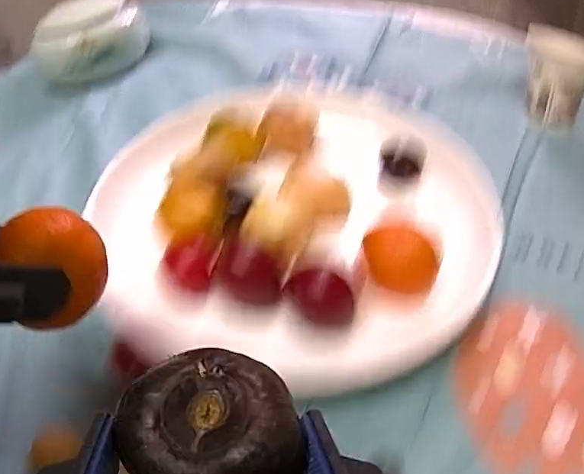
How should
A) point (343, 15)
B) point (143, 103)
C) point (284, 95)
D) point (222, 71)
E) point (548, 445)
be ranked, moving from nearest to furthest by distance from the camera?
point (548, 445) < point (284, 95) < point (143, 103) < point (222, 71) < point (343, 15)

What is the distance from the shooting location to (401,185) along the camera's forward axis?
32.2cm

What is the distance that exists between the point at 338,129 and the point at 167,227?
161mm

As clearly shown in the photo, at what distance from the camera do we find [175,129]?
0.343 meters

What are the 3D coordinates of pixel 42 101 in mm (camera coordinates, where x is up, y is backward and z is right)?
(164, -463, -273)

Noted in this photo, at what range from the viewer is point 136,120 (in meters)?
0.408

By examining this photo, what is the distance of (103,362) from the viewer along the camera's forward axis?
235 millimetres

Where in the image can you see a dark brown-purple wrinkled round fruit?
(211,429)

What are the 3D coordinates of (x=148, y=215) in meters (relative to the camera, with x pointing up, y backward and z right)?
(0.016, -0.305, -0.095)

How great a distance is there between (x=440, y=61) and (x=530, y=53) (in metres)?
0.117

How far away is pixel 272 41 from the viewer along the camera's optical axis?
515 millimetres

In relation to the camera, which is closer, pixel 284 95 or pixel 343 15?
pixel 284 95

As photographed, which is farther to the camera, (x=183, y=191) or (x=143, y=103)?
(x=143, y=103)

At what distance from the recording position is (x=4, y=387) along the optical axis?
221 millimetres

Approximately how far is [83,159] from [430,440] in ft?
1.101

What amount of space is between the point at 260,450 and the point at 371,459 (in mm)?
120

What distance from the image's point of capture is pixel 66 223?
0.478 feet

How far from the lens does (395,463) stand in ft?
0.646
